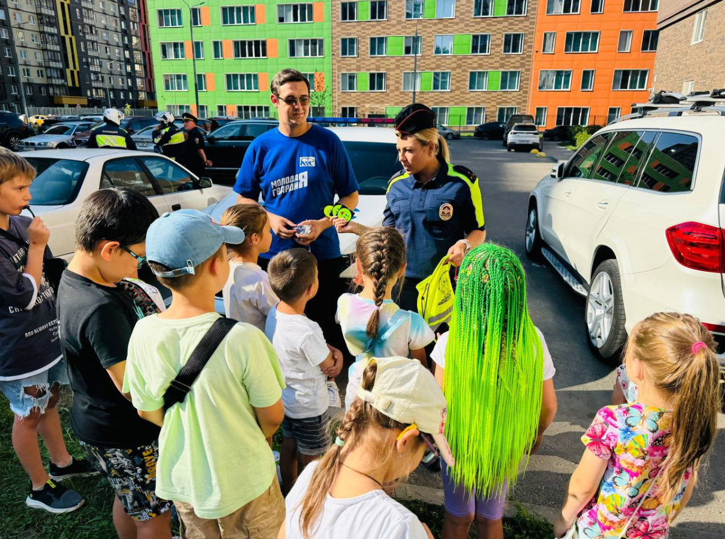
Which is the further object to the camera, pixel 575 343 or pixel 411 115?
pixel 575 343

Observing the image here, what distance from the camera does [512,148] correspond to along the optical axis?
2892cm

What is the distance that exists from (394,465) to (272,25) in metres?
52.4

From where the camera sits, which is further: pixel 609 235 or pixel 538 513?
pixel 609 235

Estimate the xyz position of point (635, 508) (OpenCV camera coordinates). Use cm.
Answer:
(97, 85, 167)

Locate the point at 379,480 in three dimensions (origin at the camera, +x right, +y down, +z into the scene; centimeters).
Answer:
(5, 57, 128)

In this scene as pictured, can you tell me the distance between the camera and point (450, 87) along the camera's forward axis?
44875 millimetres

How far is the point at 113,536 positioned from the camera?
2.41m

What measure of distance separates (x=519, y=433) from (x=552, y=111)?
46.9 m

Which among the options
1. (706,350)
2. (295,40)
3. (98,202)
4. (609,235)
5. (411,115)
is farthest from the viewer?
(295,40)

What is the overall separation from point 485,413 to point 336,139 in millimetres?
2240

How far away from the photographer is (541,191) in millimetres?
6477

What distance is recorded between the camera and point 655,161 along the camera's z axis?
3.81m

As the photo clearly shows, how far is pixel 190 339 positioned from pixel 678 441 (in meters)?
1.68

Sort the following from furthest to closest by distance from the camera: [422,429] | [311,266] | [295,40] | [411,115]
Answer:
[295,40]
[411,115]
[311,266]
[422,429]

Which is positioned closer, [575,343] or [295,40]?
[575,343]

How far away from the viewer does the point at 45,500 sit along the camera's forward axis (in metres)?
2.54

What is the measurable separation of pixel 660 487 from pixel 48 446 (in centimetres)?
304

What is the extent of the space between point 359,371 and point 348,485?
83cm

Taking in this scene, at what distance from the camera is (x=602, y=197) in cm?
441

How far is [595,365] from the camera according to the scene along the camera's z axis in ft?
13.7

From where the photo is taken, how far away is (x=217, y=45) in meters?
48.6

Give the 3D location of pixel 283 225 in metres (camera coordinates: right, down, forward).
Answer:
(-0.52, -0.29, 3.12)
